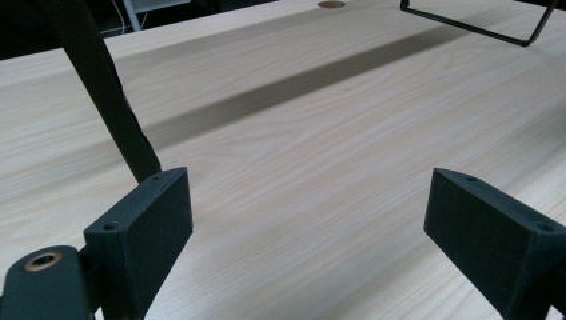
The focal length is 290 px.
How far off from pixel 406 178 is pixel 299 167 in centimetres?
9.0

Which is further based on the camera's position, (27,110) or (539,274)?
(27,110)

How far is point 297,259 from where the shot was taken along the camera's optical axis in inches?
7.59

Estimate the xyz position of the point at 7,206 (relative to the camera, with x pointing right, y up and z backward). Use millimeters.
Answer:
(-219, -36, -228)

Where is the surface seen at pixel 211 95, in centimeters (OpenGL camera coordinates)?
(-8.4, 7.7, -34.1)

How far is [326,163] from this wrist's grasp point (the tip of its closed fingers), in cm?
14.5

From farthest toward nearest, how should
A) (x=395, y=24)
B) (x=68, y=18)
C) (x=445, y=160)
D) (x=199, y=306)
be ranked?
(x=395, y=24), (x=445, y=160), (x=199, y=306), (x=68, y=18)

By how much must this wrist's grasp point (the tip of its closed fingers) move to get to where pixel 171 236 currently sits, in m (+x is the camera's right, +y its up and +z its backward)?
(-0.040, -0.013, 0.035)

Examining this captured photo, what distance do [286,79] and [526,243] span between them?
1.058ft

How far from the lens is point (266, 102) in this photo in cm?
32.8

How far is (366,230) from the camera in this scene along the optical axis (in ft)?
0.68

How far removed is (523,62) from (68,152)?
0.55 m

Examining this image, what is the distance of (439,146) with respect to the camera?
270 mm

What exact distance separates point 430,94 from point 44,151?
0.41 m

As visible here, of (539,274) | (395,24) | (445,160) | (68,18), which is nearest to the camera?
(539,274)

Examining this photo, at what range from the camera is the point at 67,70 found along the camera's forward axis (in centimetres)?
39.4

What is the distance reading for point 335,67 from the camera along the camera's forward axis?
382 mm

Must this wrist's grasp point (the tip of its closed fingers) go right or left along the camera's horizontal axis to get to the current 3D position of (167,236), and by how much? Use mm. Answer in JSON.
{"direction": "left", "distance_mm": 40}

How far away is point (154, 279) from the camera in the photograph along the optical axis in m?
0.07

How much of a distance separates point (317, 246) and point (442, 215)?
0.11 metres

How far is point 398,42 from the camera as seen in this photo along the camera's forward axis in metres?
0.44

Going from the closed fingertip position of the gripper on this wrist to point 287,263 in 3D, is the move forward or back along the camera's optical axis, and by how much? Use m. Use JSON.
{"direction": "forward", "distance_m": 0.078}

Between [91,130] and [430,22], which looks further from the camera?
[430,22]

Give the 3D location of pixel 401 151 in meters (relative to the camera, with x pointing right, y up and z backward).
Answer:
(0.108, 0.008, -0.266)

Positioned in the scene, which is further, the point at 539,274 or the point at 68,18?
the point at 68,18

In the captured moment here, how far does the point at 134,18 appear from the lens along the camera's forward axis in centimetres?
162.9

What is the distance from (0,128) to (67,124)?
68mm
